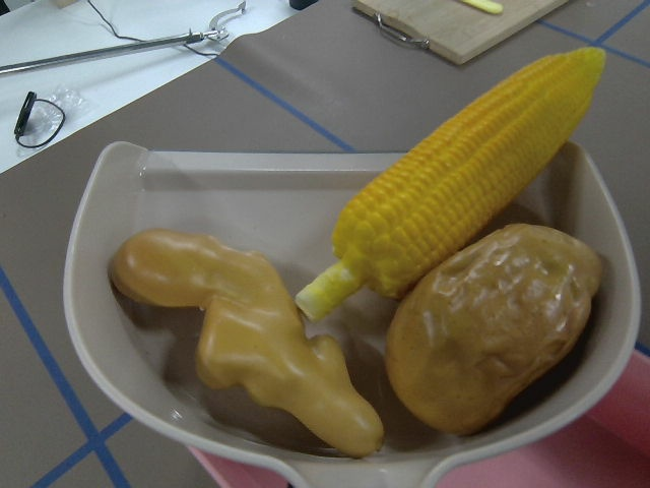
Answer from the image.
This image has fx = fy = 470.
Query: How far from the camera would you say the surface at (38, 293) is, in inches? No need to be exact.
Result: roughly 19 inches
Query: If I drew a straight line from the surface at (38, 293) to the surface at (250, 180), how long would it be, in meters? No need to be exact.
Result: roughly 0.36 meters
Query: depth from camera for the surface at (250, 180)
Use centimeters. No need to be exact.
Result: roughly 25 centimeters
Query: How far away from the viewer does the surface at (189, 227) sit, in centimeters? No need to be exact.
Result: roughly 25 centimeters
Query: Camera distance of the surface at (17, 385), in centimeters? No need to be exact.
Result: roughly 44 centimeters
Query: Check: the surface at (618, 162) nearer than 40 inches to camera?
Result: yes
